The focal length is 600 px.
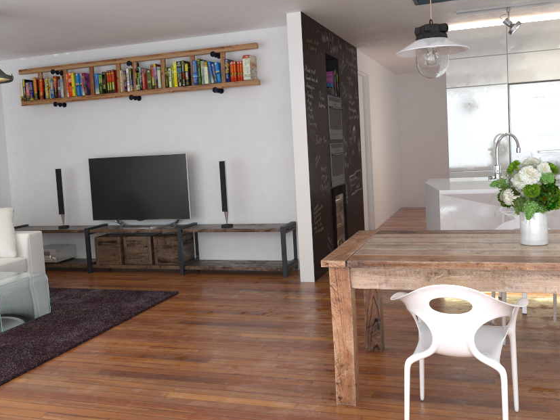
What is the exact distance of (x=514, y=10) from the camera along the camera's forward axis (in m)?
5.87

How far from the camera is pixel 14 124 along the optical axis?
23.8 feet

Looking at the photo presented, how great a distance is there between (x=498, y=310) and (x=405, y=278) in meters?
0.51

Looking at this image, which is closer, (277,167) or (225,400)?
(225,400)

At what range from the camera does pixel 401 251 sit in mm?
3024

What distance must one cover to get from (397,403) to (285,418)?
1.85 feet

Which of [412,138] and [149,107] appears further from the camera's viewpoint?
[412,138]

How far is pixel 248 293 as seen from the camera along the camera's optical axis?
5371mm

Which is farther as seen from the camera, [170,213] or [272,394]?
[170,213]

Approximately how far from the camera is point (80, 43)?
6393mm

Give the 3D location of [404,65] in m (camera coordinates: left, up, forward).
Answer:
(-2.07, 2.40, 9.90)

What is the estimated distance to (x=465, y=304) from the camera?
184 inches

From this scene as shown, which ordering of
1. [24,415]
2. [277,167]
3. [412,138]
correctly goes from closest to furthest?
[24,415]
[277,167]
[412,138]

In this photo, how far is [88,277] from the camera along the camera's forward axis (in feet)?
21.2

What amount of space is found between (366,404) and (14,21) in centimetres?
438

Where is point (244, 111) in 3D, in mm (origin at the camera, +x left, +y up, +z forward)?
(370, 1039, 6279)

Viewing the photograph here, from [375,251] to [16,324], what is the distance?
306cm

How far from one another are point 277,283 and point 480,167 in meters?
2.61

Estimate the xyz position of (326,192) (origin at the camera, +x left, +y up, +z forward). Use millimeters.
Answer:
(-478, 181, 6139)

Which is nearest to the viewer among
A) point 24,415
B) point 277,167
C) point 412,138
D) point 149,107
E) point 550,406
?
point 550,406

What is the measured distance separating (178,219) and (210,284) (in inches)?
41.4

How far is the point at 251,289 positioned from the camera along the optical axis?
218 inches

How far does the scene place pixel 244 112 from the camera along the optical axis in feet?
20.6
